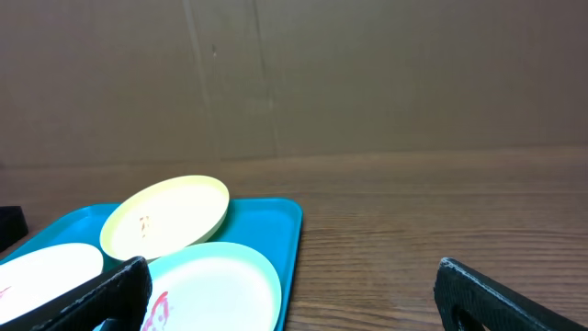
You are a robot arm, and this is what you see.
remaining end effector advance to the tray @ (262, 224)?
11.2 inches.
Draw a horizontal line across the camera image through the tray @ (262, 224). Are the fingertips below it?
Yes.
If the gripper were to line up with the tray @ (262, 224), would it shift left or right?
Left.
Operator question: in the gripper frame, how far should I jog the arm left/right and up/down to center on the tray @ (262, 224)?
Left: 1.7 inches, then down: 7.4 inches.
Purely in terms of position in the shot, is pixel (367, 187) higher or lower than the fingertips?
Higher.
